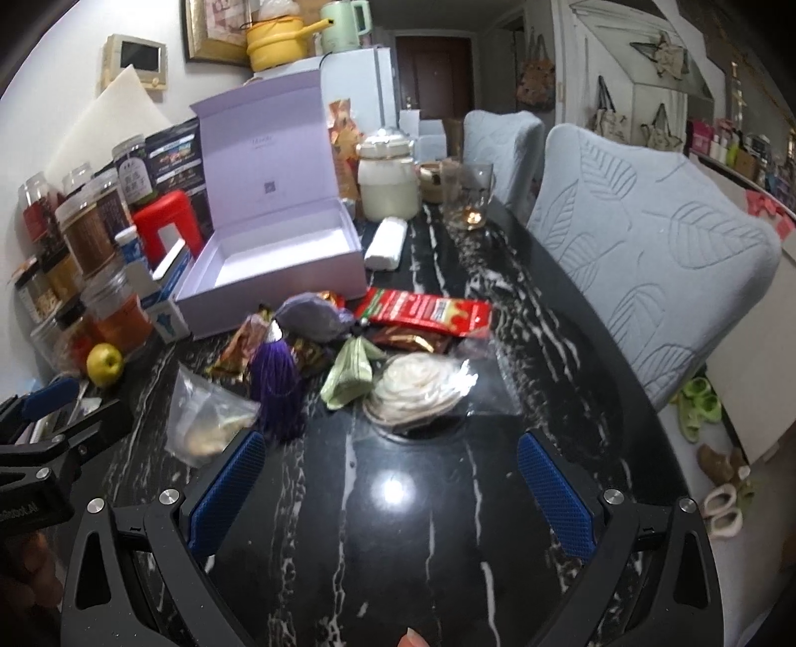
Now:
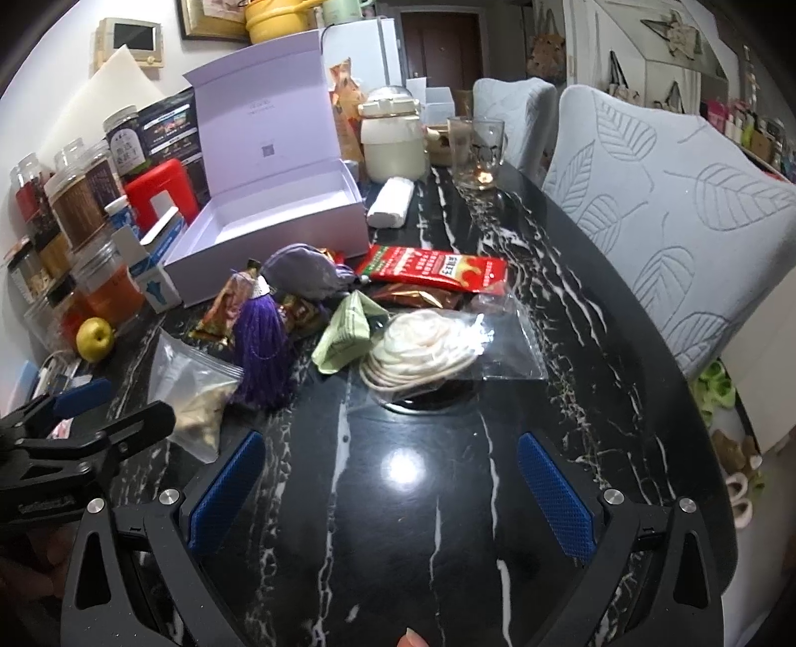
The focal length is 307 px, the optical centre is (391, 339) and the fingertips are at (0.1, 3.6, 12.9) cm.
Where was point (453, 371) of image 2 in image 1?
[443, 408]
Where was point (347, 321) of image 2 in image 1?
[352, 365]
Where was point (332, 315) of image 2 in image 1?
[336, 355]
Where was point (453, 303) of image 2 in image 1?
[443, 346]
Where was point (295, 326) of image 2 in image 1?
[305, 366]
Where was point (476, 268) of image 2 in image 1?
[463, 312]
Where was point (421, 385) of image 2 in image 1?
[416, 420]
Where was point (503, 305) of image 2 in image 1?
[486, 351]
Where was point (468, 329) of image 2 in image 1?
[456, 372]
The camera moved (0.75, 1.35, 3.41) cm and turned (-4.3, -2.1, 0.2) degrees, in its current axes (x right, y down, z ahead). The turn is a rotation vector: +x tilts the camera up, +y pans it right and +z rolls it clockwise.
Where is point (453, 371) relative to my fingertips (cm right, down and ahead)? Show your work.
Same point in image 1: (443, 408)
Lens distortion: too large to triangulate
Depth by eye ≈ 16.9 cm
Right of the camera = (x - centre x) · depth / focal length = (453 - 391) · 16.9 / 307 = 3.4 cm
Down from the camera = (y - centre y) · depth / focal length = (371 - 339) · 16.9 / 307 = 1.8 cm
Offset = (right, down, depth) - fingertips = (3.4, 1.8, 16.9) - (0.1, 3.6, 12.9) = (3.3, -1.8, 4.0) cm
Between the fingers? no
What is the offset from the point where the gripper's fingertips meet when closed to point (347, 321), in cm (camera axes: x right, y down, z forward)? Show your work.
Same point in image 1: (352, 365)
Lens distortion: small
Corrected for the turn = (352, 365) rotated by (4.3, 2.1, -0.2) degrees = (364, 342)
Disparity in y = 342 - 321 = 21 px
Pixels from centre = 342 - 339 = 3 px
Depth = (focal length · move down - pixels from centre · move ahead) / disparity = (307 · 1.35 - 3 · 3.41) / 21 = (414.45 - 10.23) / 21 = 404.22 / 21 = 19.2 cm
Right of the camera = (x - centre x) · depth / focal length = (347 - 391) · 19.2 / 307 = -2.8 cm
Down from the camera = (y - centre y) · depth / focal length = (321 - 339) · 19.2 / 307 = -1.1 cm
Offset = (right, down, depth) - fingertips = (-2.8, -1.1, 19.2) - (0.1, 3.6, 12.9) = (-2.9, -4.7, 6.3) cm
Between the fingers? no
